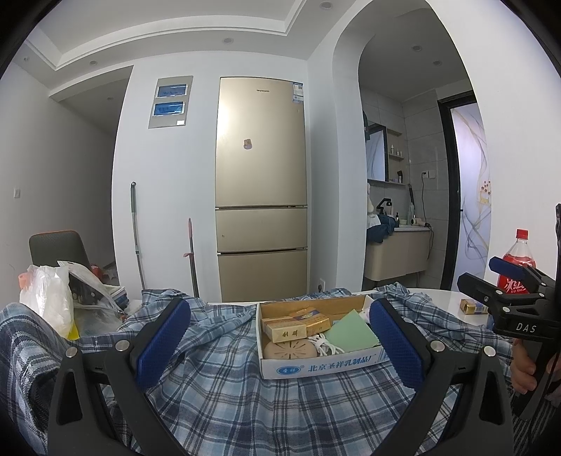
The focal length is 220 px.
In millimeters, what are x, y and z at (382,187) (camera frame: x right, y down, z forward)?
(1016, -496, 1957)

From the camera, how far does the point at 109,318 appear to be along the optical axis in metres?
0.291

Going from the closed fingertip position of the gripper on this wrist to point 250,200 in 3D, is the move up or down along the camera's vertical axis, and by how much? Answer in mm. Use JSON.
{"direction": "up", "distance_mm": 232}

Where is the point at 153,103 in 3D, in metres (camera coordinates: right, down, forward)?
(-1.077, -1.125, 1.323)

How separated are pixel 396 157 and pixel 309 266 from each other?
148.8 centimetres

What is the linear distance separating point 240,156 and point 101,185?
305.6 centimetres

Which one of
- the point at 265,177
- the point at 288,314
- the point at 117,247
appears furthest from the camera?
the point at 117,247

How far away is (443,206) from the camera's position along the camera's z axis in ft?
5.476

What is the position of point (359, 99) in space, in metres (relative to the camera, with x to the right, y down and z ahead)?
(0.601, -1.050, 1.329)

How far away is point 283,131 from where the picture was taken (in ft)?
3.779

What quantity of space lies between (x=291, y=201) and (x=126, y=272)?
1460mm

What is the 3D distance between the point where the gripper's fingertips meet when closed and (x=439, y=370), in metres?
0.100

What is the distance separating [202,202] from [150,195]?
1.450 ft

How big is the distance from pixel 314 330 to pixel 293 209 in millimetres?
945

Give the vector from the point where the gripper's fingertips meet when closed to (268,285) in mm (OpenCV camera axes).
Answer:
(-72, 251, 1116)

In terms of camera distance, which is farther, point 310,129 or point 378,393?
point 310,129

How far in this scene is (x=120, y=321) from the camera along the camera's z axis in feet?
0.982

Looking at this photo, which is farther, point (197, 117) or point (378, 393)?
point (197, 117)

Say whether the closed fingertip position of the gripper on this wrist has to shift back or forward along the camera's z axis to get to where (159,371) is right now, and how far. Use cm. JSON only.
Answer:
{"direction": "back", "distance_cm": 6.4}

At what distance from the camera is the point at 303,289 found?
1.310 meters

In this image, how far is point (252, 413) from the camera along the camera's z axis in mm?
179

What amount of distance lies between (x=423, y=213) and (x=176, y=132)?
246.3 cm

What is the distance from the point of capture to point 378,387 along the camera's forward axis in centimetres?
21.6

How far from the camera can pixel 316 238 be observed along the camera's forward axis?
1.763 m

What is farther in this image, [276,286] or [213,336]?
[276,286]

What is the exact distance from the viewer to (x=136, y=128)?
1325 millimetres

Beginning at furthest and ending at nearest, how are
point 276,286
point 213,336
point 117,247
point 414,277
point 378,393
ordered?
point 414,277 > point 117,247 > point 276,286 > point 213,336 > point 378,393
